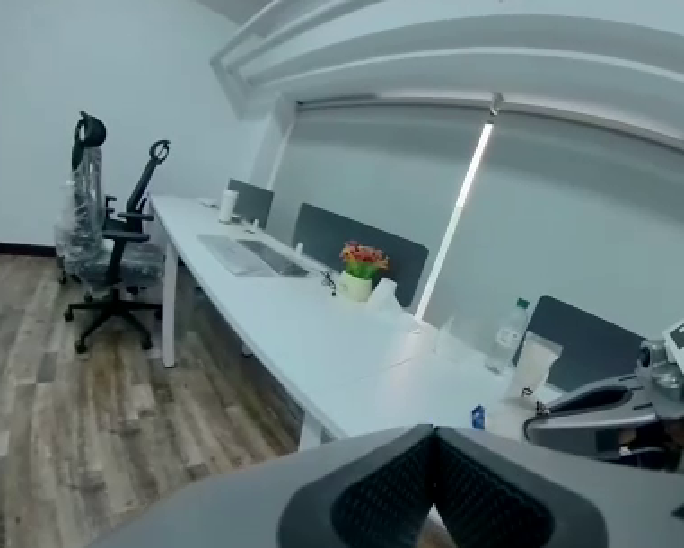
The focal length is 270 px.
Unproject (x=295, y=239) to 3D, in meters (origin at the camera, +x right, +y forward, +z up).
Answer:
(-0.244, 1.471, 0.177)

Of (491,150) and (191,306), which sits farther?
(191,306)

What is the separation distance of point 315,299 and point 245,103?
110.25 inches

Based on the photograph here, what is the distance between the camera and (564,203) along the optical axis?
79.3cm

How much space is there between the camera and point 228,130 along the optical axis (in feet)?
8.96

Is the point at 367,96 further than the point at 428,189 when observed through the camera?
Yes

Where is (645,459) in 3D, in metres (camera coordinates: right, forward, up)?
(0.209, 0.089, -0.139)

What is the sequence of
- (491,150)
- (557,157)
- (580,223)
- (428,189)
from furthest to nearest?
(428,189) → (491,150) → (557,157) → (580,223)

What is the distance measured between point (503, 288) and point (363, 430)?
882 millimetres

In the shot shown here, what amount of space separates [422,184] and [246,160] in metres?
1.76

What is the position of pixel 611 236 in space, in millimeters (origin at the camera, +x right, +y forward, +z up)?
(934, 654, 162)

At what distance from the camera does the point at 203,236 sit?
1.15 metres

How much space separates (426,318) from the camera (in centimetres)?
122.1

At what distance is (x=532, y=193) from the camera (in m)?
0.89

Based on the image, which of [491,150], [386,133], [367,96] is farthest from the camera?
[367,96]

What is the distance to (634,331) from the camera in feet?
1.84

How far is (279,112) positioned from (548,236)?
7.493 feet

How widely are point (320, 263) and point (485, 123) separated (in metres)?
1.02

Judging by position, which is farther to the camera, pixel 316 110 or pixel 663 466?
pixel 316 110

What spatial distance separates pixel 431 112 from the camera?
4.256 feet

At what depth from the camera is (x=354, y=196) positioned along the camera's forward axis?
5.406ft

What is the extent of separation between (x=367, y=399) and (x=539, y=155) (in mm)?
1130

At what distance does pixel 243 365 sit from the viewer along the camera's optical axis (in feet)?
5.44
